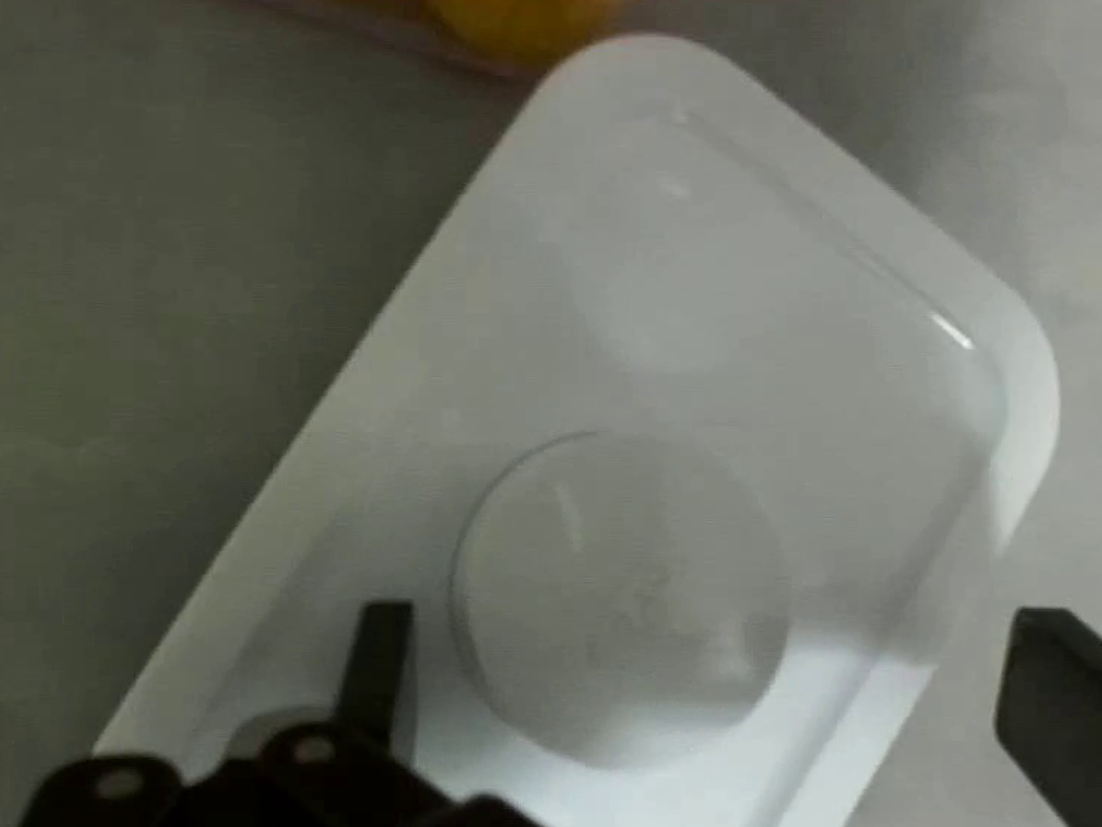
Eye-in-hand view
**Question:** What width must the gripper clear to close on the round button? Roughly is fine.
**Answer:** roughly 0.06 m

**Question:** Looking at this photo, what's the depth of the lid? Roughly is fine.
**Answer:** roughly 0.19 m

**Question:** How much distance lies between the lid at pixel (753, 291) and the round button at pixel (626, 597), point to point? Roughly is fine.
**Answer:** roughly 0.06 m

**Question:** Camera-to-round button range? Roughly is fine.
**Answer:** roughly 0.18 m

